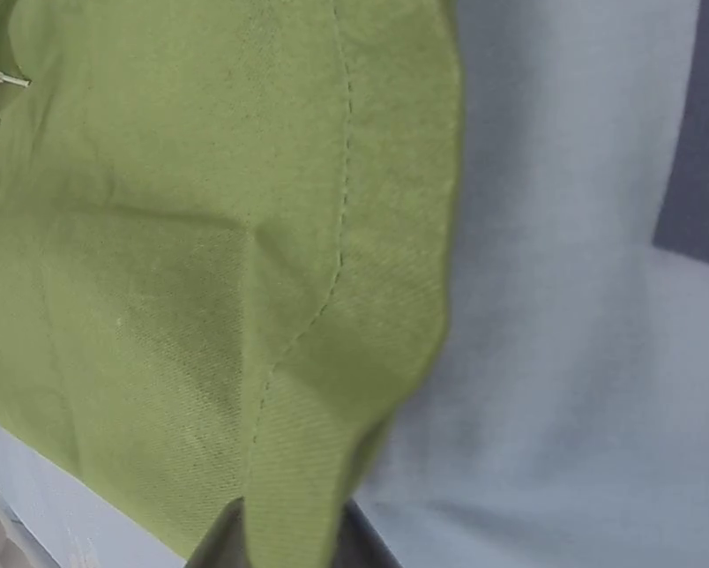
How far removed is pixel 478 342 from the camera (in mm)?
77

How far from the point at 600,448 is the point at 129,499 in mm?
124

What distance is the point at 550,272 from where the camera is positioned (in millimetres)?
69

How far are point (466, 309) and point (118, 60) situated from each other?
12.1 centimetres

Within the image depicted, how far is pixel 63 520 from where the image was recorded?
0.221 metres

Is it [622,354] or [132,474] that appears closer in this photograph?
[622,354]

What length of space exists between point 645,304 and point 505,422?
30 millimetres

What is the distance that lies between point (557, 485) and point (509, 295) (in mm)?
33

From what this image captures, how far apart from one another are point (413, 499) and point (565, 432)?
0.035 m

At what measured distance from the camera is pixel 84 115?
13.3 centimetres

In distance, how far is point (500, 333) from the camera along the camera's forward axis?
75mm

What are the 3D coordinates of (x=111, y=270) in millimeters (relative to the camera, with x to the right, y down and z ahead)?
(-66, -3, 114)

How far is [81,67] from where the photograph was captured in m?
0.130

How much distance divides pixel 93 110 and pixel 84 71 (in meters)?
0.017

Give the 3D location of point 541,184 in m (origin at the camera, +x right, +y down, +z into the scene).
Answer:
(0.029, -0.015, 0.068)

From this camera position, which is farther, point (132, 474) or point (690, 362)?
point (132, 474)

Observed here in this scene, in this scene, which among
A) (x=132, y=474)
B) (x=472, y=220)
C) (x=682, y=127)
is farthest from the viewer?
(x=132, y=474)

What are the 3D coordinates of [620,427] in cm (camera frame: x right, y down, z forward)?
(4.1, 2.2, 6.4)

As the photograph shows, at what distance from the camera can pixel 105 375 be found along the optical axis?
0.392ft

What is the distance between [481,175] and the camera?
73 millimetres

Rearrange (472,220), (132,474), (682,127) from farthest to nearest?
1. (132,474)
2. (472,220)
3. (682,127)

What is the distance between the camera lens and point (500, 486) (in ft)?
0.256

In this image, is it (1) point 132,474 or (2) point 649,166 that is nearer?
(2) point 649,166
